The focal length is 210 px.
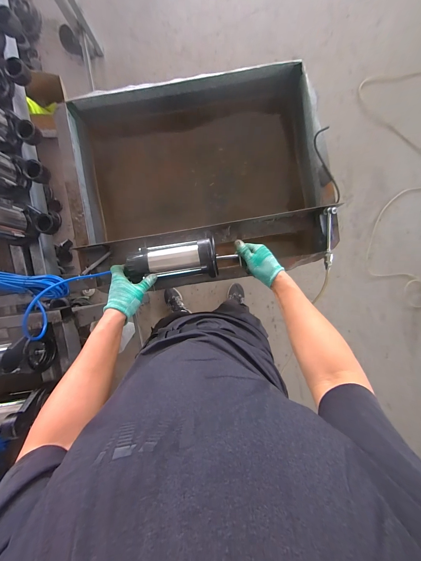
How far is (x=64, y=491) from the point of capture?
7.28 inches

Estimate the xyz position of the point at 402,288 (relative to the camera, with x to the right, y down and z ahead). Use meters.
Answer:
(1.220, 0.053, 1.335)

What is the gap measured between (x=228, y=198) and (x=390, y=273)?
4.040ft

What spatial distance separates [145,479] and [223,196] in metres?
0.798

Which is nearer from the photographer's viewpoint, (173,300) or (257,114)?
(257,114)

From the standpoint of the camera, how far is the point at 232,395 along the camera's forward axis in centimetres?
25.6

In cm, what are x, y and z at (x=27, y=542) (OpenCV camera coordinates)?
(-14.3, 20.5, 16.4)

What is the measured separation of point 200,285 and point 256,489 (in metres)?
1.252

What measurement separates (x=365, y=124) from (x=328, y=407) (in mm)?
1683

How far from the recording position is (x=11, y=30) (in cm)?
57.9

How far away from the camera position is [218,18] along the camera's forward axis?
1292 mm

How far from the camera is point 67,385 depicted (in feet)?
1.188

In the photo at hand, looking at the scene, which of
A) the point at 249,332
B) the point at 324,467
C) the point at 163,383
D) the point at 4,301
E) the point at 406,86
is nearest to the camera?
the point at 324,467

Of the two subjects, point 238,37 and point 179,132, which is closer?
point 179,132

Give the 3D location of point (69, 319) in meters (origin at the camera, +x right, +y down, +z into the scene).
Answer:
(-0.445, 0.124, 0.662)

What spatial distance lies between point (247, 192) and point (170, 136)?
32.9cm

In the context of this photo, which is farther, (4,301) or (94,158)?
(94,158)

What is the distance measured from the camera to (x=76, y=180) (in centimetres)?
61.8

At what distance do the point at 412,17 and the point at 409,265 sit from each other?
1.442m

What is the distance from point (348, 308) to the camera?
1.370 metres

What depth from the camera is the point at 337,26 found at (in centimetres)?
122.9

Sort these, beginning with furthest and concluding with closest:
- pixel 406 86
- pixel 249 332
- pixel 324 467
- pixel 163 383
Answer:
pixel 406 86
pixel 249 332
pixel 163 383
pixel 324 467

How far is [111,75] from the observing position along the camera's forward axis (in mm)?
1299
